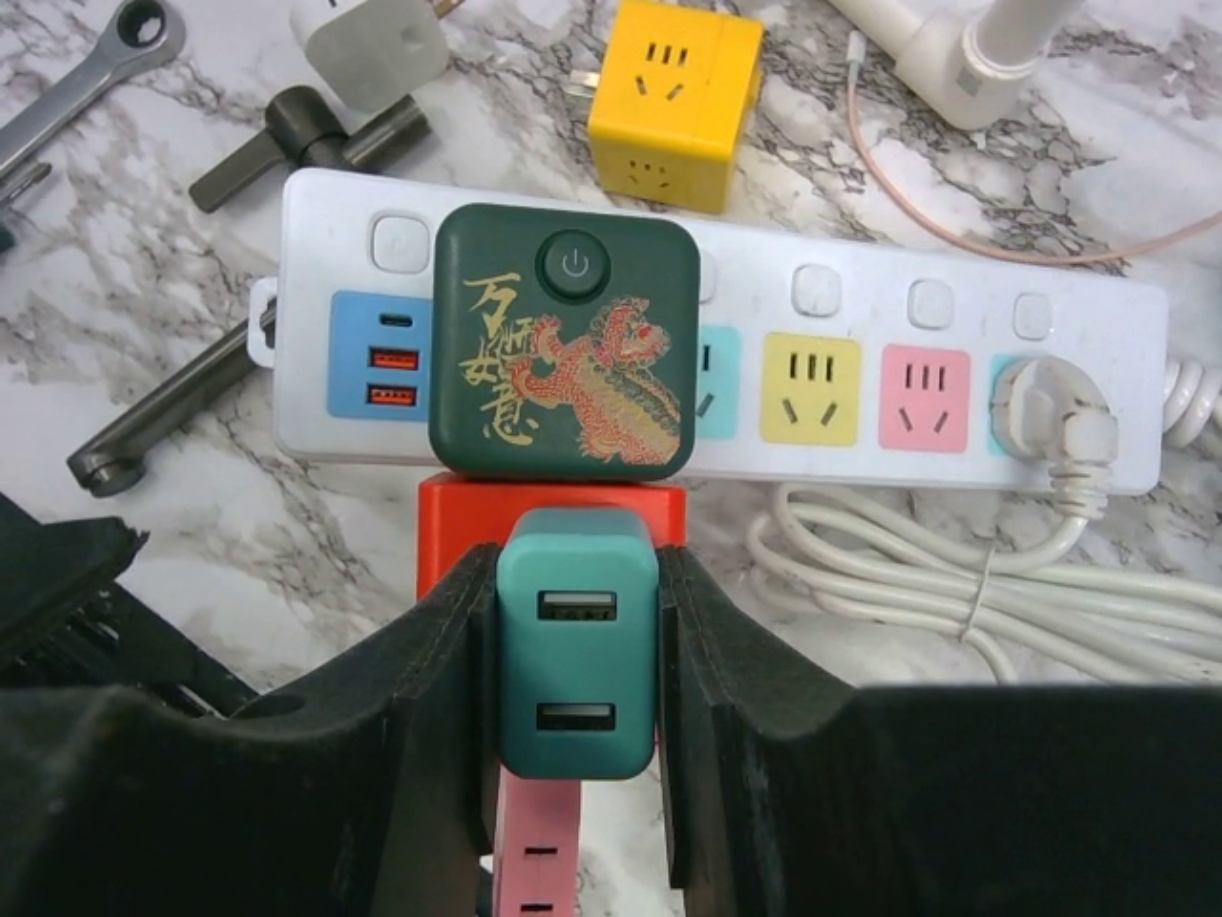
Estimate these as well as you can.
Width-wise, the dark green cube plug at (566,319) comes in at 2.1in.
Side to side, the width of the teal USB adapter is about 1.0in.
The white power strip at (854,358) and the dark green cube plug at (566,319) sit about 4.0in from each other.
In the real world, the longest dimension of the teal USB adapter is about 1.8in.
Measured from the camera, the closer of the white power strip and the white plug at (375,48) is the white power strip.
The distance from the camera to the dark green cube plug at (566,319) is 6.0in.
